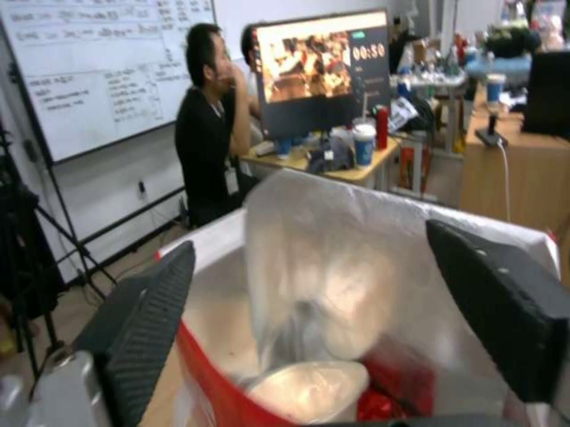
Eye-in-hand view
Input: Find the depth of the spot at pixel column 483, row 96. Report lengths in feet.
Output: 5.8 feet
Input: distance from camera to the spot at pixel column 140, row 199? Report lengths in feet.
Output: 8.3 feet
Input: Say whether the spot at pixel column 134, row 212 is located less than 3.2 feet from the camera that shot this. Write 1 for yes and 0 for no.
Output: 0
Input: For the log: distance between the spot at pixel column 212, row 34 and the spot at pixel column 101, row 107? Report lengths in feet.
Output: 3.5 feet
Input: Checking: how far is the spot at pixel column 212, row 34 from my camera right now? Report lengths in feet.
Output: 4.8 feet
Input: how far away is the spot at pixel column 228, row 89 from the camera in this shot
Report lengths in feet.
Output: 5.1 feet
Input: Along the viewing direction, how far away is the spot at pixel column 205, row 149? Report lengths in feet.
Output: 5.1 feet
